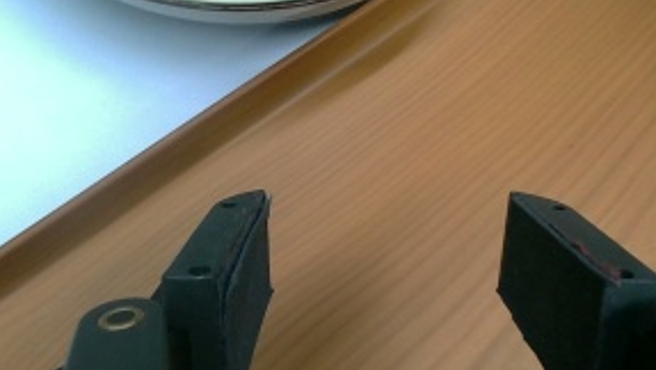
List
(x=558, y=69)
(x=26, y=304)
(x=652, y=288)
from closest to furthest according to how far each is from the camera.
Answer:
(x=652, y=288) < (x=26, y=304) < (x=558, y=69)

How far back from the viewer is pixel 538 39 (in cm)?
24.7

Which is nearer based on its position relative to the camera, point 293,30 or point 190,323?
point 190,323

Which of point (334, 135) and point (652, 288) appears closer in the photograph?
point (652, 288)

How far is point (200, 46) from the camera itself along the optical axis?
0.730 ft

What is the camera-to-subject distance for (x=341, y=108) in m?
0.218

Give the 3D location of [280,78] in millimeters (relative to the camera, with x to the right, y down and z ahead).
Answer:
(-20, -44, 208)

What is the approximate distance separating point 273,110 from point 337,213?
52 millimetres

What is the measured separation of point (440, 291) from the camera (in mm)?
192

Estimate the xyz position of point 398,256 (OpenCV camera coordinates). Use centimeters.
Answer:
(2.8, 2.9, 19.6)

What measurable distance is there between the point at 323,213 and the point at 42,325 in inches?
4.25

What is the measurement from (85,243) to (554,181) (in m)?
0.193

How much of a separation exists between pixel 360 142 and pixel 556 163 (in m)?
0.089

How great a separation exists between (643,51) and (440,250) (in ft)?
0.517

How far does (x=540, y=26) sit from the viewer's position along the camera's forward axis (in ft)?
0.822

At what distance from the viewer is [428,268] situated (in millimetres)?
195

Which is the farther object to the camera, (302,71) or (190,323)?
(302,71)

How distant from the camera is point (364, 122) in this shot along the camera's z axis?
21.7cm

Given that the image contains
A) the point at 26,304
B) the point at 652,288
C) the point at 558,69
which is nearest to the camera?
the point at 652,288

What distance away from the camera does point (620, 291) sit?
7.0 centimetres

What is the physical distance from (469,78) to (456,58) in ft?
0.041

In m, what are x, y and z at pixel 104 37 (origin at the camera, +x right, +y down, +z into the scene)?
(-0.097, -0.064, 0.219)

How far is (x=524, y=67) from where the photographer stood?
0.239 metres
